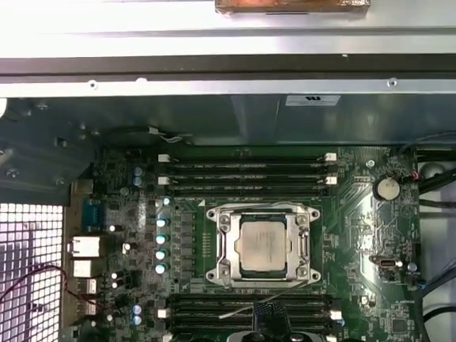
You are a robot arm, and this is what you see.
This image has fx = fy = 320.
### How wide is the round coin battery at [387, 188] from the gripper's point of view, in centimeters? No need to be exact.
Roughly 2 cm.

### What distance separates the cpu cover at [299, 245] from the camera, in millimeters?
Roughly 278 mm.

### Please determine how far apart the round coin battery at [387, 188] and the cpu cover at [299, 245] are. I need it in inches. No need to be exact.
Roughly 4 in.

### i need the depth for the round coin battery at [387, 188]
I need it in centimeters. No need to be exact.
Roughly 28 cm.

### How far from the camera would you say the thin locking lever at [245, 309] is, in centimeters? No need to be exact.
Roughly 28 cm.

